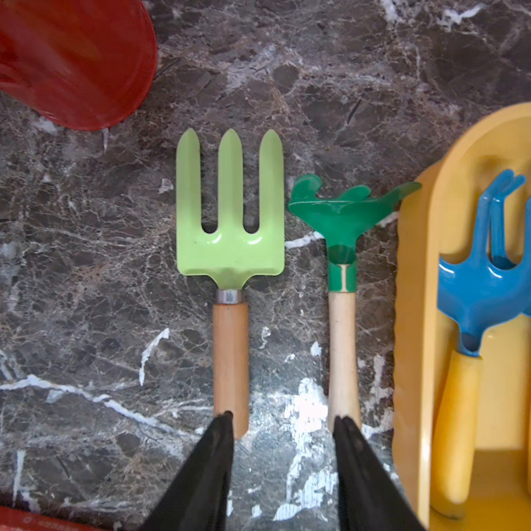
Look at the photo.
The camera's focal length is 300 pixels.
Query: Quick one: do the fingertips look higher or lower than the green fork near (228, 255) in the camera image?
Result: Lower.
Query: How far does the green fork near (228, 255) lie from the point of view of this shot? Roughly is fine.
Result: Approximately 19 cm.
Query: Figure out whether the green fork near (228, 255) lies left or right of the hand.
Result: Left.
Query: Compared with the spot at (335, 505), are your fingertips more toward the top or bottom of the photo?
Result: Top.
